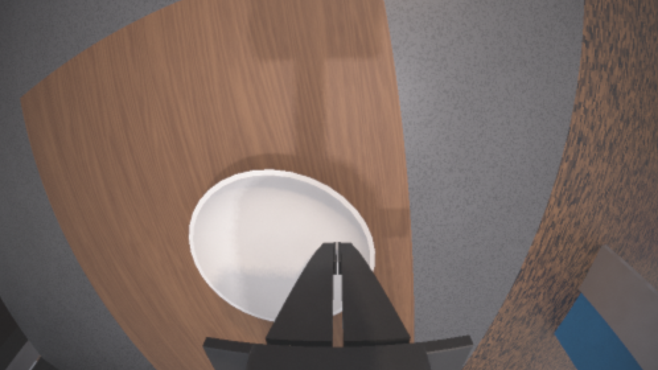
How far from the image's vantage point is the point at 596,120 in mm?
768

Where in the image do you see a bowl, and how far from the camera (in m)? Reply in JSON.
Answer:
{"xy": [270, 237], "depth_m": 0.200}

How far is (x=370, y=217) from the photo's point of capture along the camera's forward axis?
0.642 feet

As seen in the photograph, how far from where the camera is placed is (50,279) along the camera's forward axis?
261mm

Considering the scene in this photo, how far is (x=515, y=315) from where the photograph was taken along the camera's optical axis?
115.8cm

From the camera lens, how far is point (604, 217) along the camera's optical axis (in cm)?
93.5

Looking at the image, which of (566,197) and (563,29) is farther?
(566,197)

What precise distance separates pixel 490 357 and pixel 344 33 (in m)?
1.864

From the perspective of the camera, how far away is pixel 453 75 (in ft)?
0.519

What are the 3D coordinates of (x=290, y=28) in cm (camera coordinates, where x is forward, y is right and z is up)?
(15.0, -2.4, 9.1)

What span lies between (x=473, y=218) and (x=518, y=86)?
0.102m

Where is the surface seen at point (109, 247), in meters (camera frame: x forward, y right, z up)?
(0.221, -0.216, -0.064)

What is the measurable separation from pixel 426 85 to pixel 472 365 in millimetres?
1808

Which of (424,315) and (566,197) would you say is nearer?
(424,315)

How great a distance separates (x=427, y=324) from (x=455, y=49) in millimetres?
235

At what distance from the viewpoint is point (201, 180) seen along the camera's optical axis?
189 millimetres

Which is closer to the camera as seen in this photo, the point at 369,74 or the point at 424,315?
the point at 369,74

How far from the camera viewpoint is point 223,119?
0.172 metres
